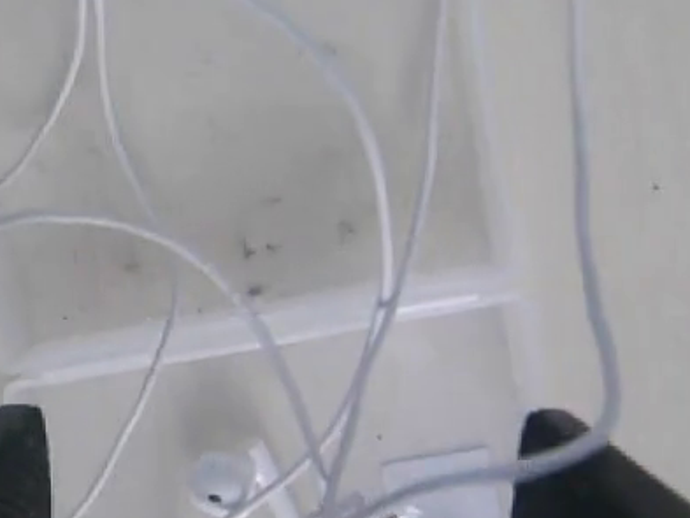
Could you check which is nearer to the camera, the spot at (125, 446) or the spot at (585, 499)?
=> spot at (585, 499)
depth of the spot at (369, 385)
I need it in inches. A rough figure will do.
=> 8
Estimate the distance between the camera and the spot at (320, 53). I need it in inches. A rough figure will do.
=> 7
